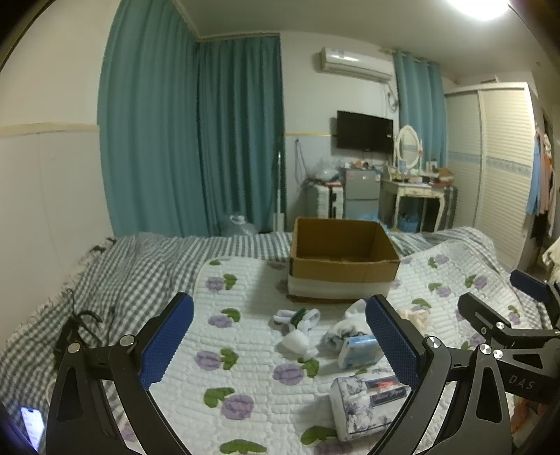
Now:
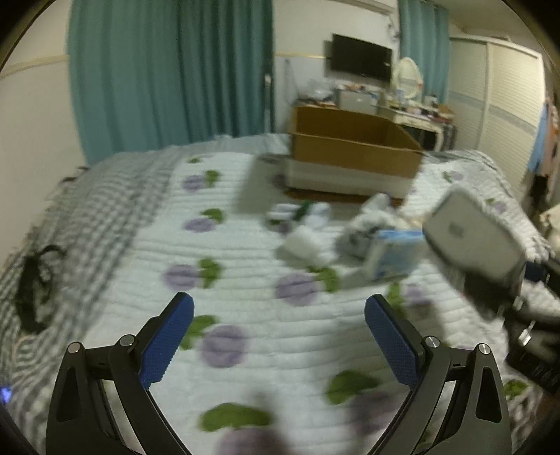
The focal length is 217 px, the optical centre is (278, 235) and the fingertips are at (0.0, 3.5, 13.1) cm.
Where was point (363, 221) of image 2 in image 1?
[338, 328]
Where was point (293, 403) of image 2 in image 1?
[280, 444]
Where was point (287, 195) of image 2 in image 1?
[289, 300]
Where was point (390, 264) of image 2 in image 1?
[356, 359]
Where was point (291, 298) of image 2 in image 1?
[284, 380]
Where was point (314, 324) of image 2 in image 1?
[299, 397]
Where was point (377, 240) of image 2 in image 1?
[342, 345]
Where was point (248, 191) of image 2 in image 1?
[258, 295]
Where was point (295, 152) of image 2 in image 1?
[293, 271]
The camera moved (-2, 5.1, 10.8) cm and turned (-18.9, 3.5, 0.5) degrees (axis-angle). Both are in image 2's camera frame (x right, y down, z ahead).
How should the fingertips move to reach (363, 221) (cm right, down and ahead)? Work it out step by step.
In image 1: (338, 328)
Lens distortion: too large to triangulate
Depth by eye: about 21.9 cm
Right of the camera: about 9.0 cm
Down from the camera: about -1.5 cm
From the fingertips = (right, down, depth) - fingertips = (9.0, -1.5, 21.9) - (0.0, 3.5, 13.1) = (9.0, -5.0, 8.8) cm
Between the fingers? no
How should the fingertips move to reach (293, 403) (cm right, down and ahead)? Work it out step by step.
In image 1: (280, 444)
Lens distortion: too large to triangulate
Depth by eye: about 12.7 cm
Right of the camera: about 1.1 cm
Down from the camera: about 12.7 cm
From the fingertips = (right, down, depth) - fingertips = (1.1, 12.7, 12.7) - (0.0, 3.5, 13.1) = (1.1, 9.2, -0.4) cm
Between the fingers? no
